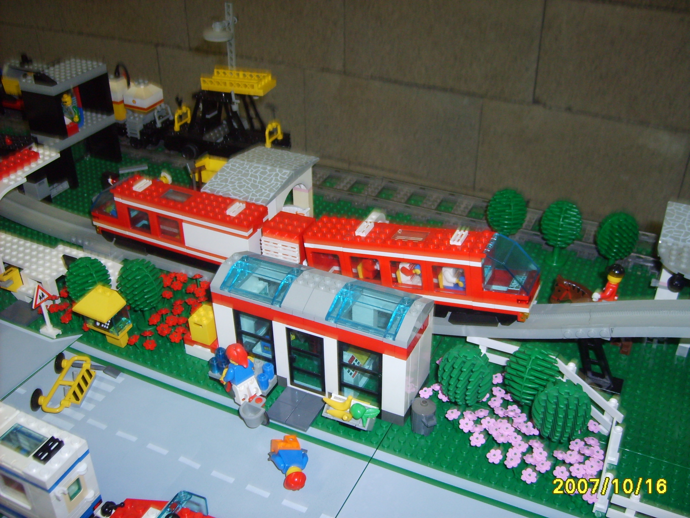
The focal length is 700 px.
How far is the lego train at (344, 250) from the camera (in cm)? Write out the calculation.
Edge pixels: (101, 193), (538, 293)
Physical span ≈ 36.2 cm
Span in pixels = √((538 - 101)² + (293 - 193)²) = 448 px
Depth = focal length × physical span / span in pixels = 700 × 36.2 / 448 = 56.6 cm
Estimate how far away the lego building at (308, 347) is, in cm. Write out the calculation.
Edge pixels: (214, 308), (429, 366)
Physical span ≈ 15.7 cm
Span in pixels = √((429 - 214)² + (366 - 308)²) = 223 px
Depth = focal length × physical span / span in pixels = 700 × 15.7 / 223 = 49.3 cm
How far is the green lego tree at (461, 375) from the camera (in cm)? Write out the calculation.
Edge pixels: (467, 344), (467, 406)
Physical span ≈ 4.0 cm
Span in pixels = 406 - 344 = 62 px
Depth = focal length × physical span / span in pixels = 700 × 4.0 / 62 = 45.2 cm
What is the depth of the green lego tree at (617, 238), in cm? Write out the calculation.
Edge pixels: (611, 213), (611, 264)
Physical span ≈ 4.4 cm
Span in pixels = 264 - 213 = 51 px
Depth = focal length × physical span / span in pixels = 700 × 4.4 / 51 = 60.4 cm
